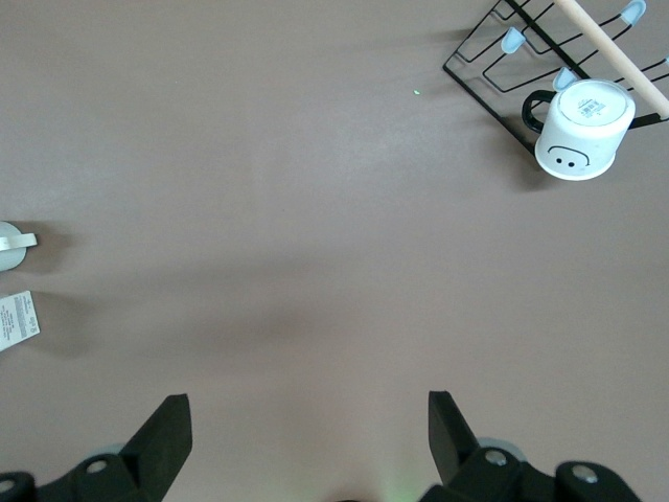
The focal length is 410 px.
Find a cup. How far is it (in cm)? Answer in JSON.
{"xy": [591, 114], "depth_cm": 45.1}
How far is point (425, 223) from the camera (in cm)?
62.3
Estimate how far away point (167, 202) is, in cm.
61.5
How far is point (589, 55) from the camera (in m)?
0.55
